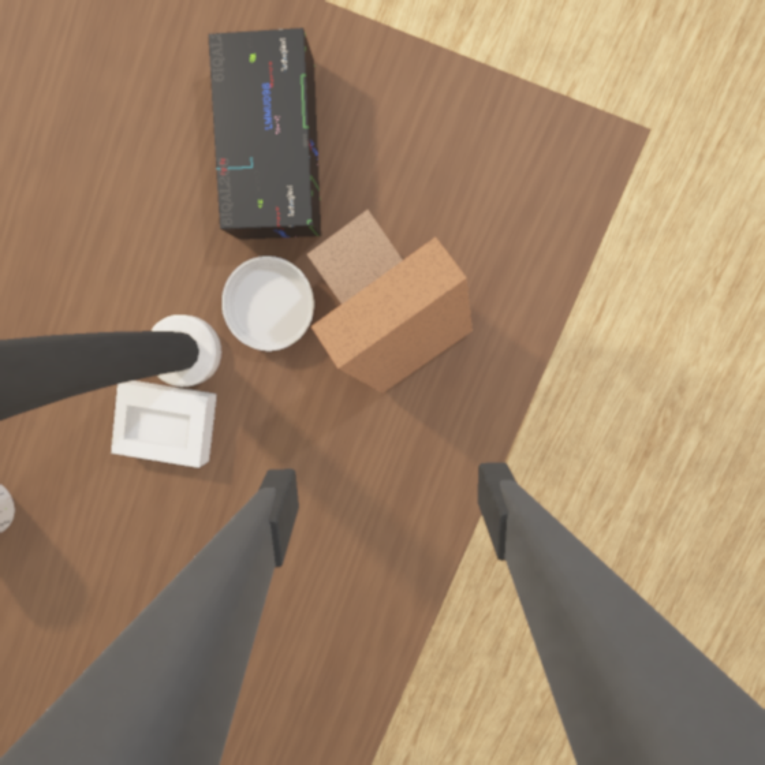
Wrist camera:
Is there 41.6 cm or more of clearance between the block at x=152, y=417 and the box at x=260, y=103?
Nope.
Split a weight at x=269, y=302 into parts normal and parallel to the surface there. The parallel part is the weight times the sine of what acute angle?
Approximately 0 deg.
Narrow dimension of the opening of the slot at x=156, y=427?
Approximately 4.5 cm.
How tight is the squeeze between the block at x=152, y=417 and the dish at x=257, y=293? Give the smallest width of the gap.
Approximately 8.3 cm.
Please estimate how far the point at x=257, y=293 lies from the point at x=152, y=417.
Approximately 21.0 cm.
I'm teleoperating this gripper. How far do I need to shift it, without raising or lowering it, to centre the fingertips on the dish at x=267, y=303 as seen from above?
Approximately 19.0 cm.
